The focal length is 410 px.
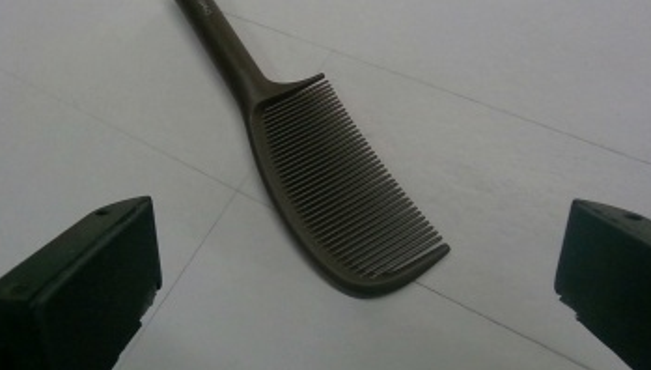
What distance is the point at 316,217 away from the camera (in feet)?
0.582

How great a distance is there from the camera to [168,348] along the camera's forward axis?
0.534ft

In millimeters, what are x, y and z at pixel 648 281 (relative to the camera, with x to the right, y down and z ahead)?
(57, 17, 72)

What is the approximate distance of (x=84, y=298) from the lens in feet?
0.212

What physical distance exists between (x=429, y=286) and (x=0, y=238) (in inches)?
7.89

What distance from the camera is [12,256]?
186 millimetres

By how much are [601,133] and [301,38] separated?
155mm

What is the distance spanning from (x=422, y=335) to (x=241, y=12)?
0.200 metres

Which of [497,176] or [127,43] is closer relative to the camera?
[497,176]

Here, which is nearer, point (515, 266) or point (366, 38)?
point (515, 266)

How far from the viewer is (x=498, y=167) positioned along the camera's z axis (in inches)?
7.21

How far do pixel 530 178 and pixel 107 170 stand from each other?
201mm

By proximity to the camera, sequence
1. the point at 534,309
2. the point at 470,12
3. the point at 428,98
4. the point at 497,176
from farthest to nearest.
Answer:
the point at 470,12
the point at 428,98
the point at 497,176
the point at 534,309

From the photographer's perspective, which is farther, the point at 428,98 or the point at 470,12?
the point at 470,12

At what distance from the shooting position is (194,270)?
6.91 inches

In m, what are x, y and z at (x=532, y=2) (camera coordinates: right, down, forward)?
(0.112, -0.098, 0.220)

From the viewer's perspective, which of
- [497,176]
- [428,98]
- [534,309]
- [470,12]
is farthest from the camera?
[470,12]

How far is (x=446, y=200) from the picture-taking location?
0.179 meters

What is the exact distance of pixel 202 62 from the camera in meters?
0.225

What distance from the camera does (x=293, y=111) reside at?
0.197 metres

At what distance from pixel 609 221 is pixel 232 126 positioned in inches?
6.55

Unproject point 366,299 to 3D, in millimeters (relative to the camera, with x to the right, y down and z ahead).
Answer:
(17, 46, 164)

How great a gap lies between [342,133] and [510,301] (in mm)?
101
